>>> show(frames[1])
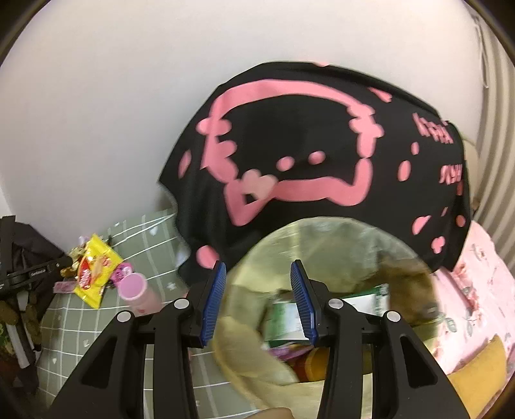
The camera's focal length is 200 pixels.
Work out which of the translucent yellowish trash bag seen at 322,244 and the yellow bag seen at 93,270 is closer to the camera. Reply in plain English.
The translucent yellowish trash bag is the nearer one.
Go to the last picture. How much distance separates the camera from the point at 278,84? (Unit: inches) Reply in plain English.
It's roughly 9.7 inches from the lens.
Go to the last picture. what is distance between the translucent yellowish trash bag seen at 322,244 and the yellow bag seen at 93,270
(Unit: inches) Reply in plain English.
I get 15.0 inches.
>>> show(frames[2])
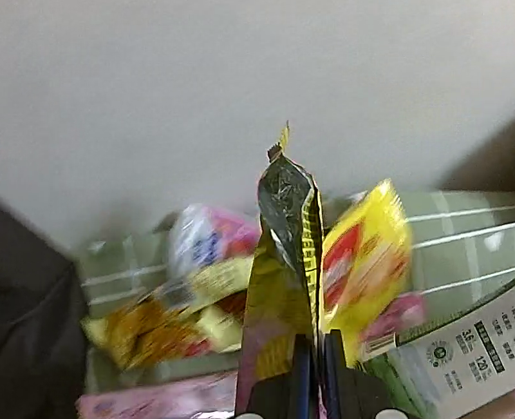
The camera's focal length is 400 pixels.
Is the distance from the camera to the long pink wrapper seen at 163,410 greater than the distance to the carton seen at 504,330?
yes
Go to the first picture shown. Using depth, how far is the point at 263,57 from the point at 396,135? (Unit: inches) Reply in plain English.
Close to 10.9 inches.
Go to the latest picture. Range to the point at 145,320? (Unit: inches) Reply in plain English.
That's 8.2 inches.
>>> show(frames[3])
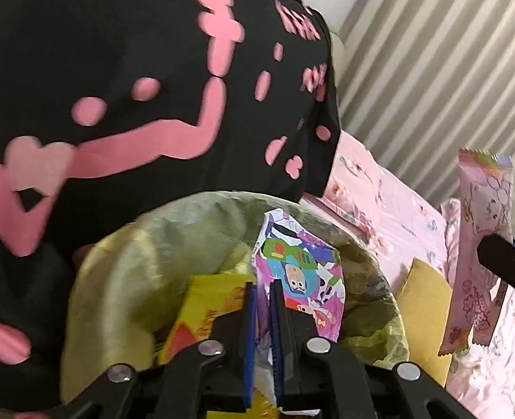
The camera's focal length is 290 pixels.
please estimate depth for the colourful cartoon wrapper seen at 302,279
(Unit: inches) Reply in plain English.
About 5.9 inches.
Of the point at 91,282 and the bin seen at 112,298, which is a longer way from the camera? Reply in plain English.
My answer is the point at 91,282.
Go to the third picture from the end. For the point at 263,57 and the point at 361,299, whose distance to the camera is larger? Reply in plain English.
The point at 263,57.
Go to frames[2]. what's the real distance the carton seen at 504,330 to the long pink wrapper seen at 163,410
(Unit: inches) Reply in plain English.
The distance is about 7.3 inches.
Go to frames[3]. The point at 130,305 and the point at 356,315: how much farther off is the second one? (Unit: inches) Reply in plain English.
Looks like 3.2 inches.
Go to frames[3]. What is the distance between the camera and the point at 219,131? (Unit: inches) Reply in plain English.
The depth is 11.4 inches.
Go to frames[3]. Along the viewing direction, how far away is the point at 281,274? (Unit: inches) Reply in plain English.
Depth: 5.7 inches.
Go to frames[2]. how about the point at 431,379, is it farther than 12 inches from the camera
no
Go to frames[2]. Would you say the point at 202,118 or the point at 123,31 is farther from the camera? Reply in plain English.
It's the point at 202,118.
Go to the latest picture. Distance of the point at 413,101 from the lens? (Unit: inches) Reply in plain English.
Its depth is about 60.4 inches.
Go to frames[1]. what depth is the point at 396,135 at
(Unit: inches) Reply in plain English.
11.0 inches from the camera.
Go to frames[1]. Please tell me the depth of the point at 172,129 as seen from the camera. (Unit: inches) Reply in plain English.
Close to 11.5 inches.
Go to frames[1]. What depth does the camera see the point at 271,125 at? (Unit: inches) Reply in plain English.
The depth is 10.1 inches.
